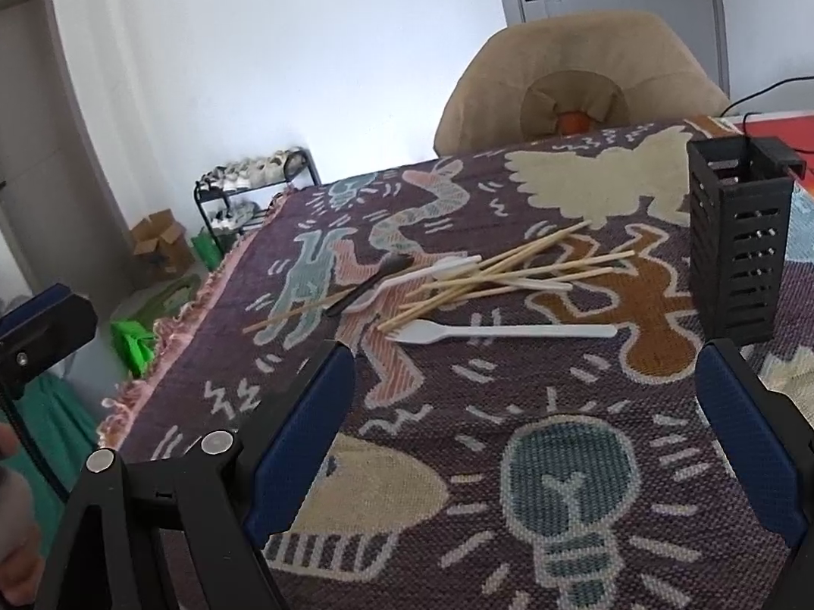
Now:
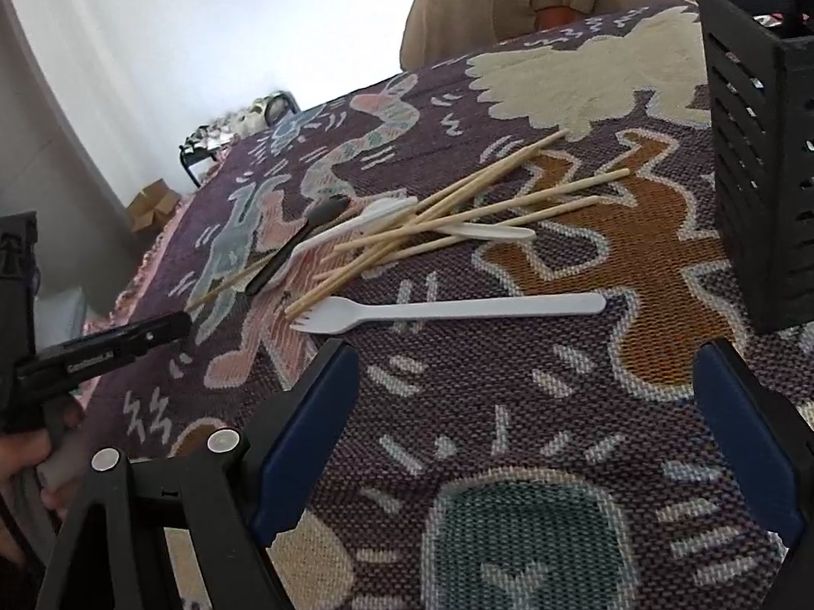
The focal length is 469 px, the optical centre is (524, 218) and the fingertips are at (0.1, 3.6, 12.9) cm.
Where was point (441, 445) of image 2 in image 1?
[511, 409]
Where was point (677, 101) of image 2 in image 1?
[670, 205]
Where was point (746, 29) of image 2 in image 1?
[707, 172]
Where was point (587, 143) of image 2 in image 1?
[604, 231]
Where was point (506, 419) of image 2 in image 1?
[554, 394]
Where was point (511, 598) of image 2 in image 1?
[562, 495]
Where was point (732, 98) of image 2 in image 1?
[700, 209]
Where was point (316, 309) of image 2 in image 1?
[406, 327]
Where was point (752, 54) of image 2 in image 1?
[709, 186]
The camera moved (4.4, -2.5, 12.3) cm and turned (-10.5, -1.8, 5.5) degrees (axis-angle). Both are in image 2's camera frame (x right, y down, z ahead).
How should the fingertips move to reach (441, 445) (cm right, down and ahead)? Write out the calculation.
In image 1: (511, 409)
Lens distortion: large, but it mostly cancels out here
Corrected for the turn = (511, 409) rotated by (10.5, 1.8, -5.5) degrees = (539, 315)
Parallax in y = 315 - 445 = -130 px
Pixels from centre = 315 - 218 = 97 px
Depth = (focal length * move down - pixels from centre * move ahead) / parallax = (469 * (-2.5) - 97 * 12.3) / (-130) = (-1172.5 - 1193.1) / (-130) = -2365.6 / (-130) = 18.2 cm
Right of the camera: about -3.6 cm
Down from the camera: about 9.7 cm
Offset = (right, down, depth) - fingertips = (-3.6, 9.7, 18.2) - (0.1, 3.6, 12.9) = (-3.7, 6.1, 5.3) cm
If I closed now, would that point be between the fingertips? no
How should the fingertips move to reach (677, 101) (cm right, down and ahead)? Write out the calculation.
In image 1: (670, 205)
Lens distortion: small
Corrected for the turn = (670, 205) rotated by (10.5, 1.8, -5.5) degrees = (684, 102)
Parallax in x = 684 - 677 = 7 px, too small to triangulate
Depth by eye: about 32.0 cm
Right of the camera: about 11.1 cm
Down from the camera: about -8.6 cm
Offset = (right, down, depth) - fingertips = (11.1, -8.6, 32.0) - (0.1, 3.6, 12.9) = (11.0, -12.2, 19.1) cm
If I closed now, would that point be between the fingertips? no
